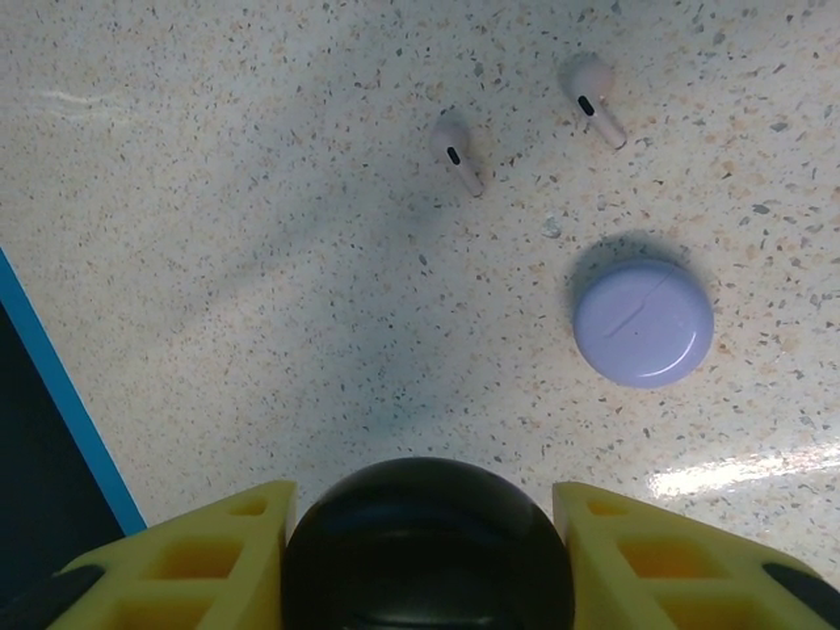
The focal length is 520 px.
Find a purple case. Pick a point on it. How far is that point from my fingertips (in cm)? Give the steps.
Where the fingertips would meet: pixel (429, 511), depth ≈ 9.3 cm
Purple case: pixel (643, 322), depth ≈ 18.5 cm
Forward = object depth − fingertip depth = 18.5 − 9.3 = 9.2 cm
Right of the fingertips ≈ 7.9 cm
Down from the fingertips ≈ -3.4 cm
Distance = √(forward² + right² + down²) = √(9.2² + 7.9² + (-3.4)²) = 12.6 cm
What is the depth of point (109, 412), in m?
0.447
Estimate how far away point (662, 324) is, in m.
0.182
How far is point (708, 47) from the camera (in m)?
0.170
